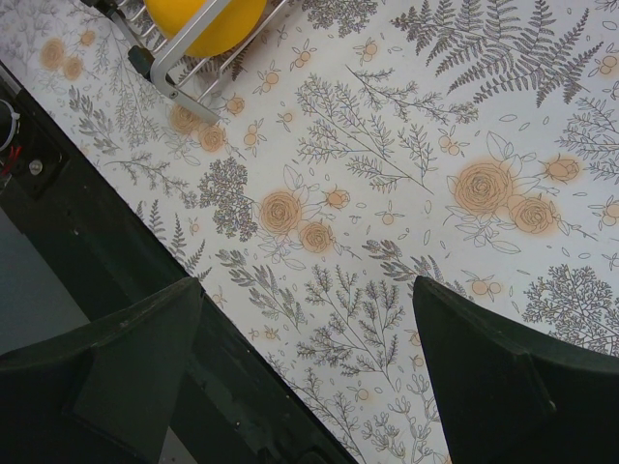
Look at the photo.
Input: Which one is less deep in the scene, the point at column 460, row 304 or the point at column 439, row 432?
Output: The point at column 460, row 304.
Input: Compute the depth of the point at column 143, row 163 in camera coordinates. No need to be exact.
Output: 399 mm.
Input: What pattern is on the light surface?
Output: Orange flowers, ferns and leafy sprigs
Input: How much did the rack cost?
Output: Can't tell from the photo.
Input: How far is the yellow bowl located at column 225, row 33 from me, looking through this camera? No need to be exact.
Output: 298 mm.
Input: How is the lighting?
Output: The lighting is rather dim, but the tabletop is still clearly visible.
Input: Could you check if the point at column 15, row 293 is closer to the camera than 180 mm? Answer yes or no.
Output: No.
